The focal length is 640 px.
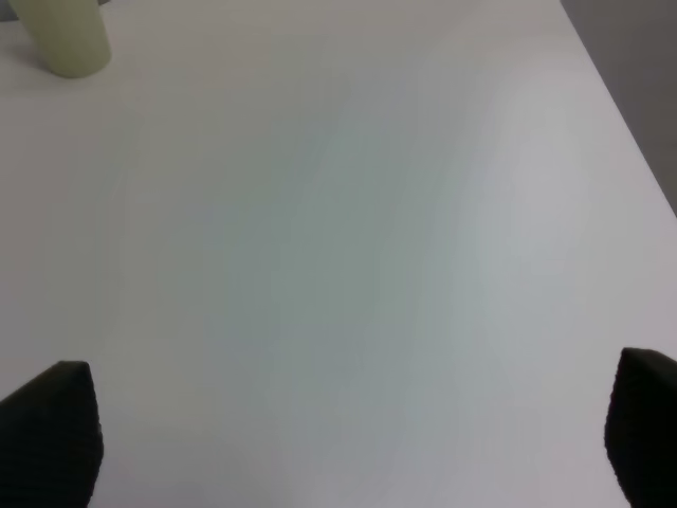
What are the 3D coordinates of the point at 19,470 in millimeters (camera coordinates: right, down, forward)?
(-45, 30, 92)

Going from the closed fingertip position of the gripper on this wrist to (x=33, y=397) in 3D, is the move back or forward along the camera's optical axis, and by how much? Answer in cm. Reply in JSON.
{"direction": "back", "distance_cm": 2.1}

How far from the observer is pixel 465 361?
362mm

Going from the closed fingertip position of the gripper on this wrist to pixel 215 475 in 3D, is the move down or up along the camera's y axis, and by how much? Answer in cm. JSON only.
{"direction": "down", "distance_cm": 7.8}

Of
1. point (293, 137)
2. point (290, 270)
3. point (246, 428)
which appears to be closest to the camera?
point (246, 428)

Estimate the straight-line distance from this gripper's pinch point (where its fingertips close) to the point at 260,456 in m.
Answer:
0.22

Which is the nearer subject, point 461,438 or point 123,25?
point 461,438

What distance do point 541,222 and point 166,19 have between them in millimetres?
362

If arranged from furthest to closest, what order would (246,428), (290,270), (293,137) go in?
(293,137) → (290,270) → (246,428)

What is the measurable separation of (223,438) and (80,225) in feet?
0.57

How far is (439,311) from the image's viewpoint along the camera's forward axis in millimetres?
383

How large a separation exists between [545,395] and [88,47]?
40.8cm

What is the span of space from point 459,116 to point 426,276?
0.524 ft

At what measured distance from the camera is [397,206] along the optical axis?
0.43 metres

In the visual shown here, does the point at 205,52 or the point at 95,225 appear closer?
the point at 95,225

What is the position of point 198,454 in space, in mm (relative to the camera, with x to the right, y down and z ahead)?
(-71, 100, 324)

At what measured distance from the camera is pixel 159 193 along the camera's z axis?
0.43m

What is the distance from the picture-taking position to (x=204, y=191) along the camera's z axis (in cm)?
43.7

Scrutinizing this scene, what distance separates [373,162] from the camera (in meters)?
0.46

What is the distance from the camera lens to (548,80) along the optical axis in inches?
20.88

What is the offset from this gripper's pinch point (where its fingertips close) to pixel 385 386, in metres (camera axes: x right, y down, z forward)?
(0.022, 0.042, 0.231)

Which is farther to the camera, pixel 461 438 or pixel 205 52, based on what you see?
pixel 205 52

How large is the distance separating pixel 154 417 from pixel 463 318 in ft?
0.59

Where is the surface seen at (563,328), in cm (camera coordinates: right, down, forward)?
(13.0, 4.3, 37.9)

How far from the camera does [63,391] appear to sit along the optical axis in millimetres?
104

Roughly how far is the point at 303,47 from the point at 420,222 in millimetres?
212

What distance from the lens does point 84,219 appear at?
41.7cm
